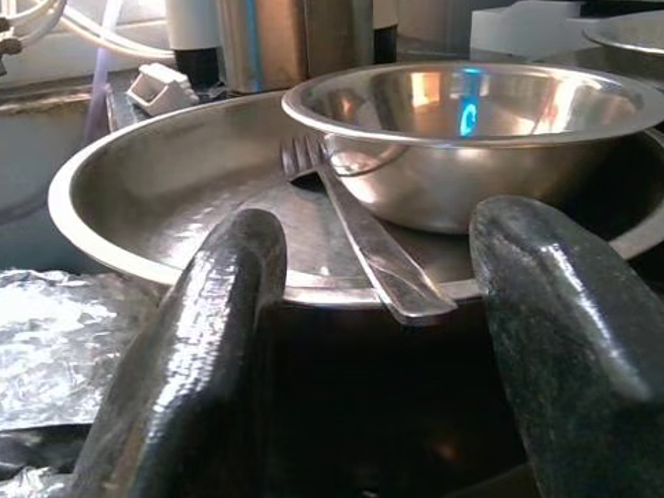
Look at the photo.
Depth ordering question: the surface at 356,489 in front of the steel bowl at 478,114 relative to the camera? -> Yep.
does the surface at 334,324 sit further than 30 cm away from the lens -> Nope.
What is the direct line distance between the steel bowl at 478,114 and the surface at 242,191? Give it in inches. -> 3.9
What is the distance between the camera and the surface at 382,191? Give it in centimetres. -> 17.8
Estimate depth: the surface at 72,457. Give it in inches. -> 3.9
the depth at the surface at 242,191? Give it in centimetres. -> 22.6
